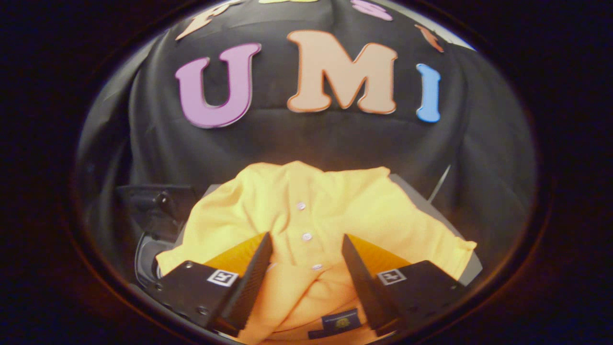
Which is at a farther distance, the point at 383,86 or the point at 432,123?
the point at 432,123

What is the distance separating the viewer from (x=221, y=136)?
0.412 meters

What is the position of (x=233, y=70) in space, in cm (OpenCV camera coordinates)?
(-21.2, -33.9, 28.7)

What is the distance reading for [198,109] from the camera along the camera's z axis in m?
0.343

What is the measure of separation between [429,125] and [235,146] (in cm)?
72.8

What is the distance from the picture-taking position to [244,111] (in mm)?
377

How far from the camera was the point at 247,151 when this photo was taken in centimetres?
45.5

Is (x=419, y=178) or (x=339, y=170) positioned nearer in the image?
(x=339, y=170)

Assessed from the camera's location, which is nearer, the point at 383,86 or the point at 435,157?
the point at 383,86

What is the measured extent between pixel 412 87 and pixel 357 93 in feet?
0.777

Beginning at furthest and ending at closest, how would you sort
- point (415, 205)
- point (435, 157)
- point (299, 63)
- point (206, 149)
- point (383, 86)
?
point (435, 157) > point (206, 149) > point (383, 86) > point (299, 63) > point (415, 205)

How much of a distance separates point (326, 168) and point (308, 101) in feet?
0.849

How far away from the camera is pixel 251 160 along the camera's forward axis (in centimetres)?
47.5

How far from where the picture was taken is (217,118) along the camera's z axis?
0.373 m

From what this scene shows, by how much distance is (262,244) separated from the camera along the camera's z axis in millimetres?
117

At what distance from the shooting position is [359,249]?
0.109 metres

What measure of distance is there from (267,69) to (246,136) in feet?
0.767

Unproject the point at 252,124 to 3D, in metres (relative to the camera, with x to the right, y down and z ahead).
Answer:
(-0.168, -0.178, 0.405)

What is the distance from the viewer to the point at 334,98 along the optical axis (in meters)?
0.381

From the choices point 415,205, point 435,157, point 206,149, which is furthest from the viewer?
point 435,157

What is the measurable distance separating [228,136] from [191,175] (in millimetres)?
240

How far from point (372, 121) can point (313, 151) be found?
0.220 m

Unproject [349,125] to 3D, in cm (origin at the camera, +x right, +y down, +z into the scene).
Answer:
(11.8, -18.4, 44.1)
